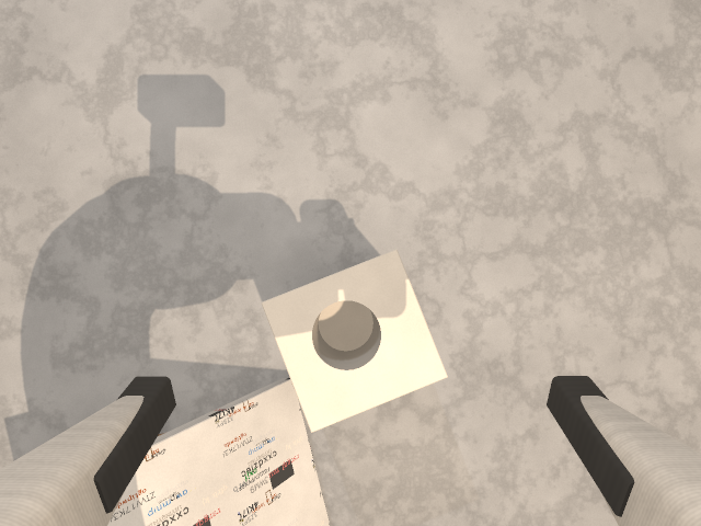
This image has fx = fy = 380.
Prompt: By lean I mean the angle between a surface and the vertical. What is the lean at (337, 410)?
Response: around 90 degrees

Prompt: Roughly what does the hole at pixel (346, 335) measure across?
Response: around 3.4 cm

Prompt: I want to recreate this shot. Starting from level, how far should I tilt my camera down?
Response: around 87 degrees

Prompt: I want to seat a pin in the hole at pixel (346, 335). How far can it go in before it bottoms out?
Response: around 4.9 cm

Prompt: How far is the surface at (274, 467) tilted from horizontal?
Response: around 46 degrees

